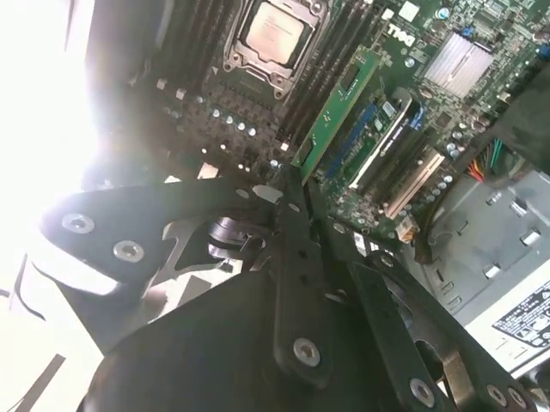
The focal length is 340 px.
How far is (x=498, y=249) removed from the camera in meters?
0.274

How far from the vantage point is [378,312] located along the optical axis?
86 millimetres

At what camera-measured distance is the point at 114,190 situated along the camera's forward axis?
9.0 centimetres

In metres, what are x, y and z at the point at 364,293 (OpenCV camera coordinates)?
(0.025, 0.024, 0.092)

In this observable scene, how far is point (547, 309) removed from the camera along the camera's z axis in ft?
0.823

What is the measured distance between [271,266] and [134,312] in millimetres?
37

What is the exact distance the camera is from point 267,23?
0.300 meters

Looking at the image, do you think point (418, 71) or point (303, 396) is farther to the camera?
point (418, 71)

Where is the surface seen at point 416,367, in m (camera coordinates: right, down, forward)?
(0.031, 0.035, 0.073)

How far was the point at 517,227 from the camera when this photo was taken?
10.52 inches

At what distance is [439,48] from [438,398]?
12.41 inches

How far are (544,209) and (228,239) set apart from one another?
10.14 inches

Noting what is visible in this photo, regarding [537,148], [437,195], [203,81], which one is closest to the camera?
[537,148]

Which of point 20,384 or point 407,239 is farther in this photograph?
point 20,384

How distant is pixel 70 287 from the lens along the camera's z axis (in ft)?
0.235

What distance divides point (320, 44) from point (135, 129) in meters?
0.196

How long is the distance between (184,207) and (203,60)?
27.1 cm

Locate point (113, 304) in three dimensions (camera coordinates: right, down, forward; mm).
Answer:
(-35, 22, 73)

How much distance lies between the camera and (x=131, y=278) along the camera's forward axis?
71 mm

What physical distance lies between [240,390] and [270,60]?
1.001ft

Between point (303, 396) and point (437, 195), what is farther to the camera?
point (437, 195)

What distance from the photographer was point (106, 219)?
80 mm

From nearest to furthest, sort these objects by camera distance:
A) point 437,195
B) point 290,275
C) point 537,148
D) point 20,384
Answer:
point 290,275 → point 537,148 → point 437,195 → point 20,384
